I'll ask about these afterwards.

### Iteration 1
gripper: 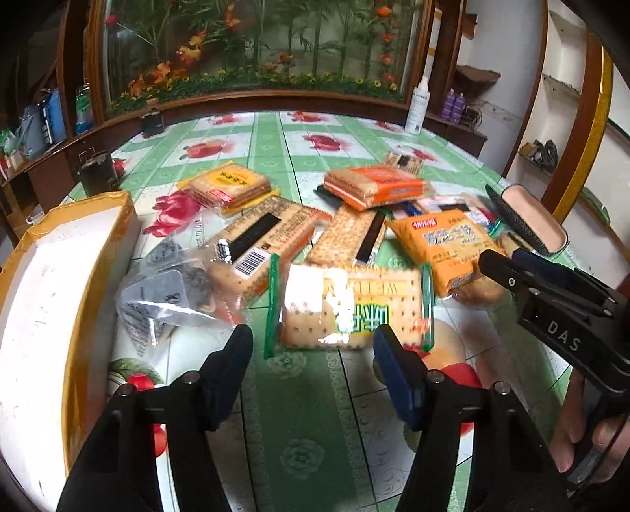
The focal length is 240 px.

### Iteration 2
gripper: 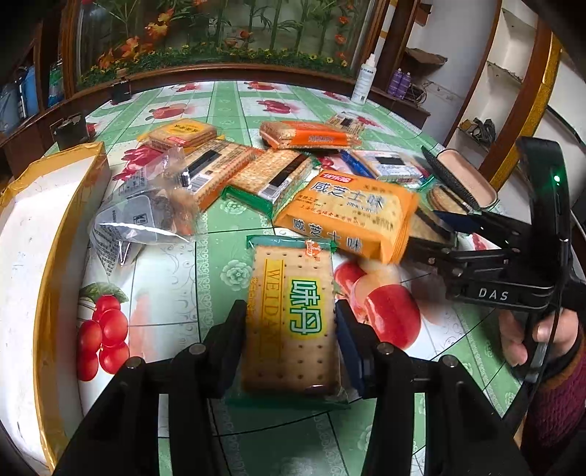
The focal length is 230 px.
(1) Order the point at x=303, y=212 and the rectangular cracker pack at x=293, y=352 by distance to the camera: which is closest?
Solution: the rectangular cracker pack at x=293, y=352
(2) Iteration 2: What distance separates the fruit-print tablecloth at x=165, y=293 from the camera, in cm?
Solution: approx. 12.5 centimetres
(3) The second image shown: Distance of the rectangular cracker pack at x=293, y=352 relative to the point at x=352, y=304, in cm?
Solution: approx. 6.4 centimetres
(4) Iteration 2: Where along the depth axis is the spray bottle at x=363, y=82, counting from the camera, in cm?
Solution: approx. 50.4 centimetres
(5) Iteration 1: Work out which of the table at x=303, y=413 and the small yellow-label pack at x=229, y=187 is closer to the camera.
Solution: the table
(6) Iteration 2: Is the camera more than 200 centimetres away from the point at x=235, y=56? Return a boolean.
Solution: false
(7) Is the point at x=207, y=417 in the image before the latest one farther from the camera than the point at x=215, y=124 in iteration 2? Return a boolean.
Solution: false
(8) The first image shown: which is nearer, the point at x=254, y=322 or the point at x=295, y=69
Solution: the point at x=254, y=322
